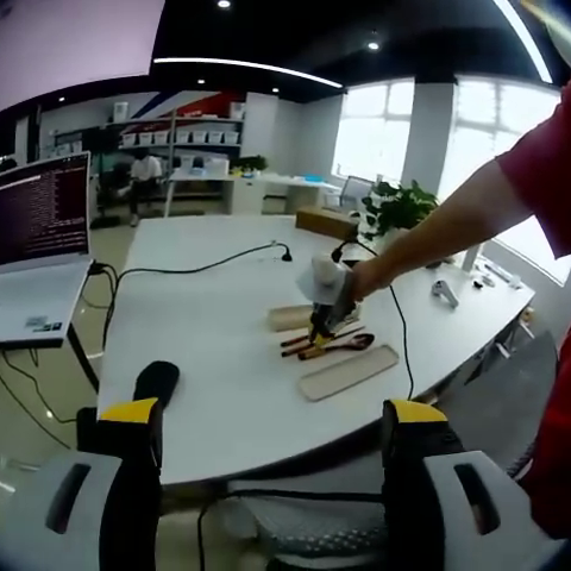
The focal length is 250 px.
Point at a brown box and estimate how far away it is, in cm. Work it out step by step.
Position in the image: (313, 219)
Opposite edges: (296, 214), (357, 230)
Span in pixels = sqrt((357 - 296)^2 + (230 - 214)^2) = 63 px
True span: about 31.0 cm
Depth = focal length * true span / span in pixels = 250 * 31.0 / 63 = 123.0 cm
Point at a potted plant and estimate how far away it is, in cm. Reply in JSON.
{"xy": [399, 208], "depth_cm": 112.1}
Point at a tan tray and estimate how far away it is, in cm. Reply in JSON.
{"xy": [343, 375], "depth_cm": 44.0}
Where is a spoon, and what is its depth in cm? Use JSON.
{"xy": [361, 342], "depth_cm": 52.5}
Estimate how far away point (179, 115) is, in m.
3.574
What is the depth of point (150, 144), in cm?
351.9
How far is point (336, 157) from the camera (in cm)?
431.8
